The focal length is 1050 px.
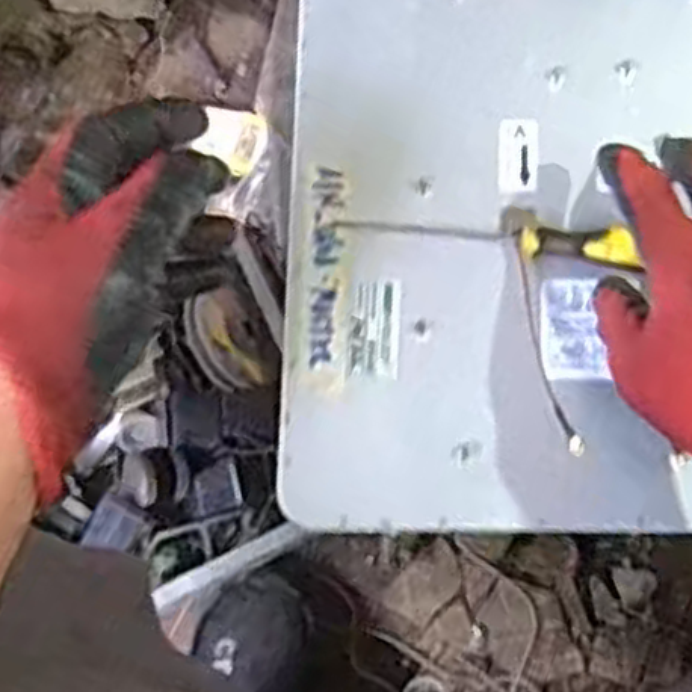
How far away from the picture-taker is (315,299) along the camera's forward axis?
537 mm

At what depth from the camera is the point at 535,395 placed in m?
0.519

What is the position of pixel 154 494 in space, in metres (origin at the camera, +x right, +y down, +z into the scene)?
(-0.140, 0.109, 0.824)

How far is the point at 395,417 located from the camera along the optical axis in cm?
52.5

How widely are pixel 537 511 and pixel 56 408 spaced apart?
237 mm

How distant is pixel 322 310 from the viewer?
537 millimetres

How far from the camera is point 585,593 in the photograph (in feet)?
2.816

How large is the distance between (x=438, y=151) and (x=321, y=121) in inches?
2.51

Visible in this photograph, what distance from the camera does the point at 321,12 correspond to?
22.02 inches

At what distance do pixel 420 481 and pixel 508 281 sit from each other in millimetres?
108

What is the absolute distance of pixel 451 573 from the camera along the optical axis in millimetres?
876

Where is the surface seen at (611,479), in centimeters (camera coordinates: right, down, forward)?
(13.1, 6.6, 51.4)

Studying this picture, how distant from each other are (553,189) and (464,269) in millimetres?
63

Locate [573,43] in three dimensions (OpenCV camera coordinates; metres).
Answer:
(0.122, -0.163, 0.545)

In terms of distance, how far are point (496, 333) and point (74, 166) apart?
217mm

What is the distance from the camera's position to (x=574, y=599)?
0.858 m

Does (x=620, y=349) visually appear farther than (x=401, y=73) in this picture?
No

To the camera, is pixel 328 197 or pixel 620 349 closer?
pixel 620 349

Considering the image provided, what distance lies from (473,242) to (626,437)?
0.124 metres

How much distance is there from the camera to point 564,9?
1.801 ft
